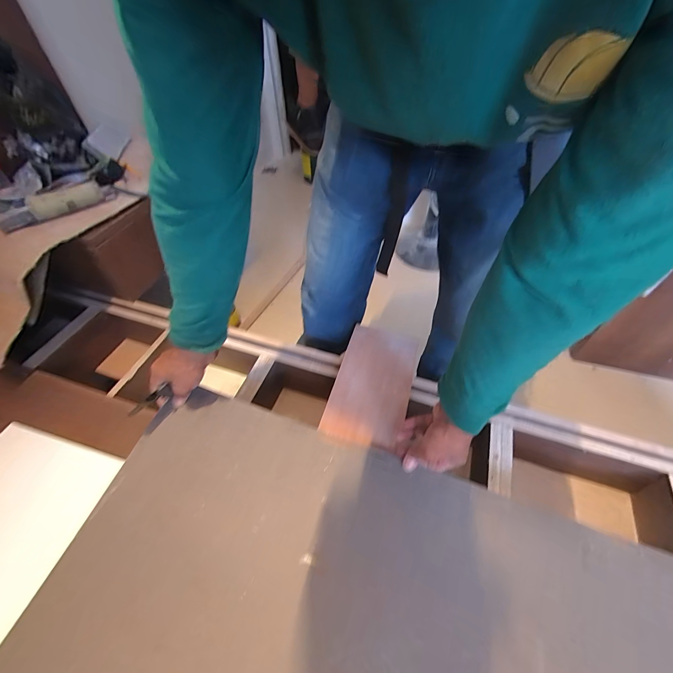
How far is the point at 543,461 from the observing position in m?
0.711

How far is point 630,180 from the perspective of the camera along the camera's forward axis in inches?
7.08

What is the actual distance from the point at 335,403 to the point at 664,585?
0.511 meters

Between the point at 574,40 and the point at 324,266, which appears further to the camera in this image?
the point at 324,266

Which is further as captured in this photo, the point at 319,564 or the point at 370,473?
the point at 370,473

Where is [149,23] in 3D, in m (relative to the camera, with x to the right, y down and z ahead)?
(-0.130, -0.217, 0.224)

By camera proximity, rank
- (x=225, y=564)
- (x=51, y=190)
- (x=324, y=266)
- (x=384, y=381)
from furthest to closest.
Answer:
1. (x=51, y=190)
2. (x=384, y=381)
3. (x=324, y=266)
4. (x=225, y=564)

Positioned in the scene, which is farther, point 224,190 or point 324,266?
point 324,266

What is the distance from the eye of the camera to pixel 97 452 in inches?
27.23

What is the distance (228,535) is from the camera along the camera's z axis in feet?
1.568

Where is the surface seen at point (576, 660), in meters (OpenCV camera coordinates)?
(0.287, 0.387, 0.386)

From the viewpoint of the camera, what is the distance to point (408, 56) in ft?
0.633

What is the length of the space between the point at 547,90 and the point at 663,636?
24.13 inches

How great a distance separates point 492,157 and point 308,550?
1.893 ft

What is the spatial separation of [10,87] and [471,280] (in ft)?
3.386

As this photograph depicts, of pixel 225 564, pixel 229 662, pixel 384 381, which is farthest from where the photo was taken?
pixel 384 381

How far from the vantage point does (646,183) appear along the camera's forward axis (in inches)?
6.91

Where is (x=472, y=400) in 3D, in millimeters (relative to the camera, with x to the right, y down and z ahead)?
(160, 75, 382)

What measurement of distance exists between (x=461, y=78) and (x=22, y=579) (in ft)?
3.116

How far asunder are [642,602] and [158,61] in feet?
2.548

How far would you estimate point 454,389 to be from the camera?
0.416m

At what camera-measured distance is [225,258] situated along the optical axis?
39.6 centimetres

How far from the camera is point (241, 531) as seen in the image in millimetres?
481
